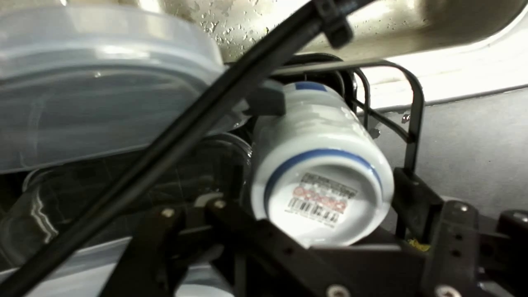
For the sticker @ <321, 196>, the width is 2.6 centimetres.
Measured from the camera, the sticker @ <321, 196> is 14.2 centimetres away.
